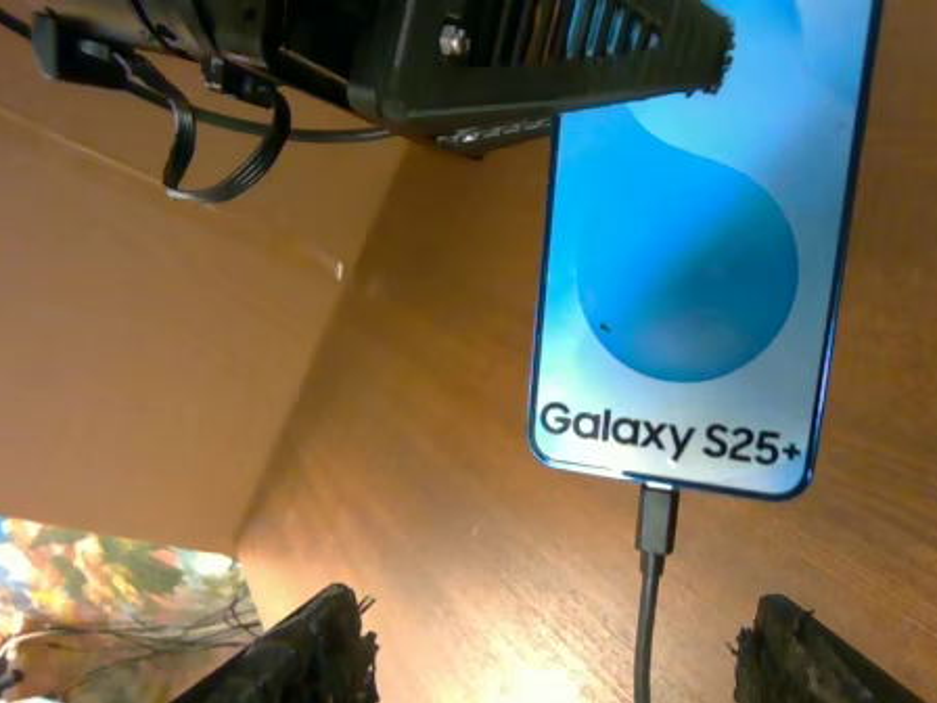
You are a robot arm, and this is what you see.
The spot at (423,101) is 237 millimeters above the work surface.
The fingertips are 221 millimeters off the work surface.
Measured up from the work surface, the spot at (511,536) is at 0 millimeters.
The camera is 290 millimeters above the work surface.
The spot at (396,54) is 246 millimeters above the work surface.
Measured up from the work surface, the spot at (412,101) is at 239 millimeters.
